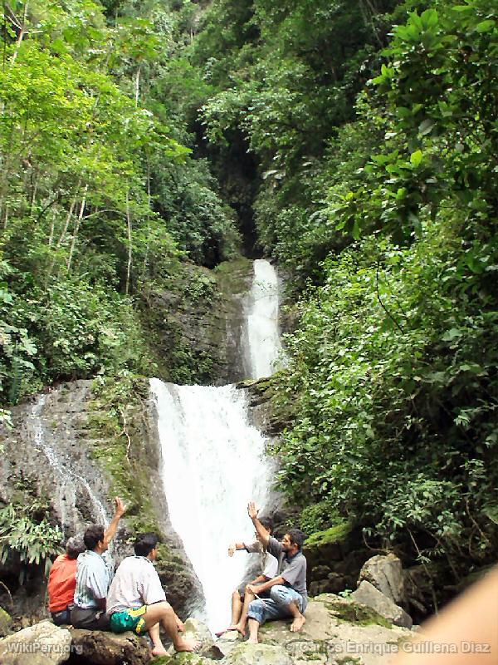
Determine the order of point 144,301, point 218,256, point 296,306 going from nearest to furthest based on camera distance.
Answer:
point 296,306, point 144,301, point 218,256

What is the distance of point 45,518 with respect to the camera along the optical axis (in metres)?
7.46

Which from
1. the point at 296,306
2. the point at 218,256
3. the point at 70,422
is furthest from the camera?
the point at 218,256

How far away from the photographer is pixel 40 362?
392 inches

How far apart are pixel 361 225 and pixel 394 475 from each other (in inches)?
132

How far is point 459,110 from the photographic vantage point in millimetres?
4582

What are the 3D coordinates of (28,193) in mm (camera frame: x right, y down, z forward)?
(-5113, -3226, 12422)

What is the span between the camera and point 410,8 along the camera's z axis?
11.8 m

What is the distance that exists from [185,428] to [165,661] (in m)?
6.61

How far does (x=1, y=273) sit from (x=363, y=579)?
8.15 meters

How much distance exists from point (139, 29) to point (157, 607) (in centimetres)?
957

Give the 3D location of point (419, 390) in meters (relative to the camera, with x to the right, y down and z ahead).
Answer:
(2.11, 0.71, 6.62)

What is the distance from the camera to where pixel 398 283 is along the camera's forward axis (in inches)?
305

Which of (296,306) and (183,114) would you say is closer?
(296,306)

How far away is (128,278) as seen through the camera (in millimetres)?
14062

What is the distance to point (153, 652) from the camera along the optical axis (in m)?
4.30

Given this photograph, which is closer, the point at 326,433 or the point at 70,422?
the point at 326,433

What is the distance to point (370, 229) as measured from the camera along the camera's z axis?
16.3ft

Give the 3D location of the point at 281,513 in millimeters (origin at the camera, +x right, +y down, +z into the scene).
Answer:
(383, 2111, 6262)

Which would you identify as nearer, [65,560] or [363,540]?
[65,560]

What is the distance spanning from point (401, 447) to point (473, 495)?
1246mm

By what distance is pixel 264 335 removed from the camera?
15531 millimetres

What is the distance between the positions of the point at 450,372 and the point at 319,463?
2529 mm
